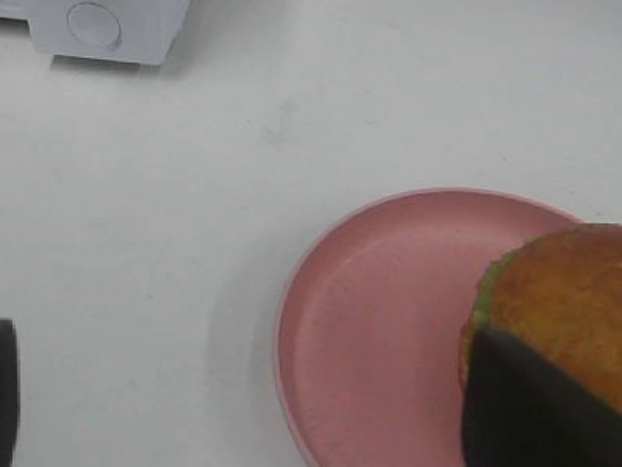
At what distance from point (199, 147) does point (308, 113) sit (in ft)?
0.256

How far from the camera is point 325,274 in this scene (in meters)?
0.413

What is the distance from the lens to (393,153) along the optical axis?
1.629ft

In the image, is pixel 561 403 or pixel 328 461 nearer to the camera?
pixel 561 403

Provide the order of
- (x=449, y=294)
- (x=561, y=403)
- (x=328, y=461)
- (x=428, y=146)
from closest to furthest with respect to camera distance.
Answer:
(x=561, y=403), (x=328, y=461), (x=449, y=294), (x=428, y=146)

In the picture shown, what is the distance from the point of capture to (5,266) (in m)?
0.423

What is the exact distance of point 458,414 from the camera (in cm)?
38.1

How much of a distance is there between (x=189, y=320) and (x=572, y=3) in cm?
39.8

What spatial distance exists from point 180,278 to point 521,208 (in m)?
0.192

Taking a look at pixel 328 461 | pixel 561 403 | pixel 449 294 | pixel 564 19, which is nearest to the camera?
pixel 561 403

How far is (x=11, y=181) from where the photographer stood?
0.461m

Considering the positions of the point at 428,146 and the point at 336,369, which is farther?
the point at 428,146

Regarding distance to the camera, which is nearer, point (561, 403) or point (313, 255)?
point (561, 403)

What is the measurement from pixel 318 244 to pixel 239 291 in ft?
0.168

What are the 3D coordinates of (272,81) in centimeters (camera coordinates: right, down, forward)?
(-2.6, -10.5, 53.3)

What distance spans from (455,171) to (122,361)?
0.233 metres

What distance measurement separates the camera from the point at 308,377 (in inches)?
15.08

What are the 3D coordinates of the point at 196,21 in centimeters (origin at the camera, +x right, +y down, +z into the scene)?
(-8.6, -15.9, 57.2)

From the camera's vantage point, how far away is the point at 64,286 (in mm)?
418

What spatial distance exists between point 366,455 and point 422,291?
9.6 cm

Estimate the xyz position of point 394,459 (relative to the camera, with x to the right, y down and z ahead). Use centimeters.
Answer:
(3.7, 10.1, 36.4)

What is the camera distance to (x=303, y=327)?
39.8cm

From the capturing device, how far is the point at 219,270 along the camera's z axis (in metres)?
0.432
